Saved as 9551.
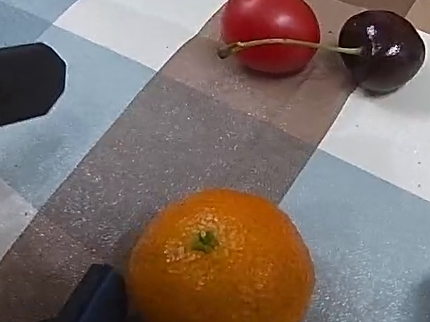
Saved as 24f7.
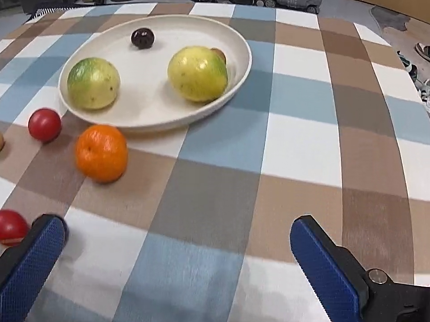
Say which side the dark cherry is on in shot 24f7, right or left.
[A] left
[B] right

[A]

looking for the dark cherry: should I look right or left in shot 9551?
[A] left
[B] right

[B]

